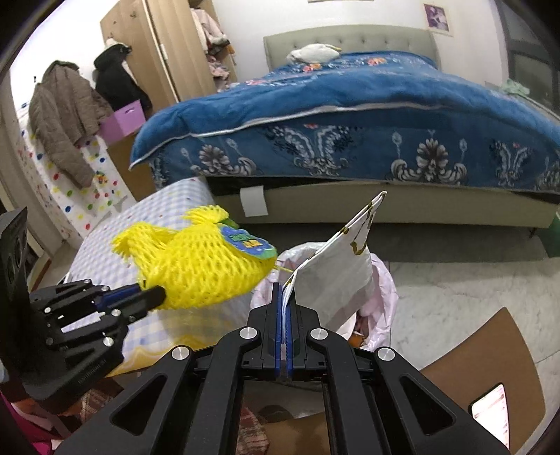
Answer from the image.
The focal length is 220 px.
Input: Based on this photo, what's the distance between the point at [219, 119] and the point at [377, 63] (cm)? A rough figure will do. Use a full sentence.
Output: The point at [219, 119] and the point at [377, 63] sit about 168 cm from each other.
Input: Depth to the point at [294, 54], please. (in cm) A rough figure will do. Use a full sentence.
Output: The estimated depth of the point at [294, 54] from the camera is 147 cm.
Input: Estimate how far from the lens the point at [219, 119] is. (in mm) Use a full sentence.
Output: The distance from the camera to the point at [219, 119] is 479 mm.
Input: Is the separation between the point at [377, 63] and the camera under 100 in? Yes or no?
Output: yes
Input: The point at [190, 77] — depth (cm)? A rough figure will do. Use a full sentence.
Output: The depth of the point at [190, 77] is 133 cm.
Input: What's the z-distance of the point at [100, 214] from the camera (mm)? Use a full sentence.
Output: In this image, the depth of the point at [100, 214] is roughly 1261 mm.
